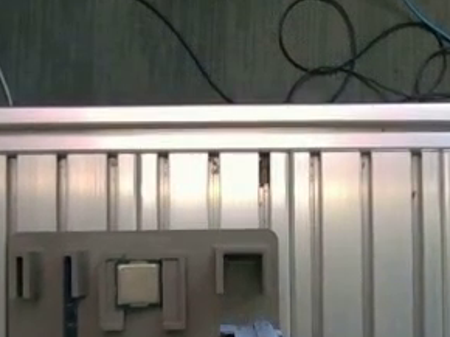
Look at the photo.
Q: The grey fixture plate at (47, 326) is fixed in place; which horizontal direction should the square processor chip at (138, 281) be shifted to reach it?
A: left
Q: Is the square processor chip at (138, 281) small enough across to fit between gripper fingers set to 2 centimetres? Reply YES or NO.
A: NO
